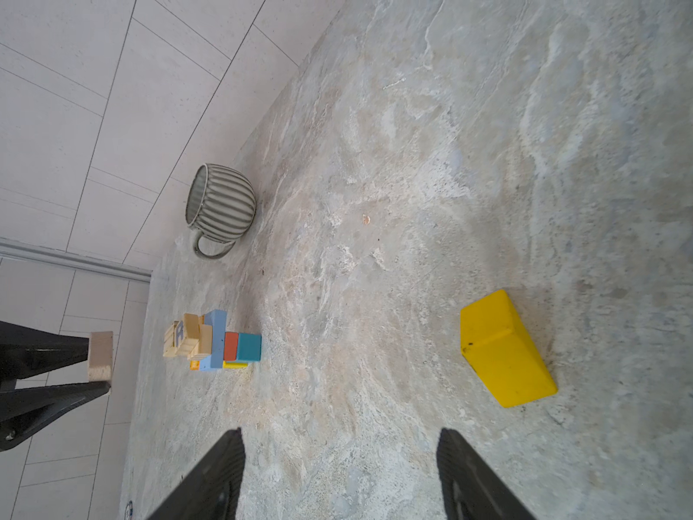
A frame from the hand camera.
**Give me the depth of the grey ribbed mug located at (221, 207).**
15.4 inches

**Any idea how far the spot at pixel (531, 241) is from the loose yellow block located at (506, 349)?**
2.6 inches

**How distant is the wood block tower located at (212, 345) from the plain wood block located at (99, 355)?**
4.0 inches

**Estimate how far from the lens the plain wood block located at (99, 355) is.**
8.4 inches

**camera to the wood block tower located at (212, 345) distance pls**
11.9 inches

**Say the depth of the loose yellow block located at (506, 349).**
5.8 inches

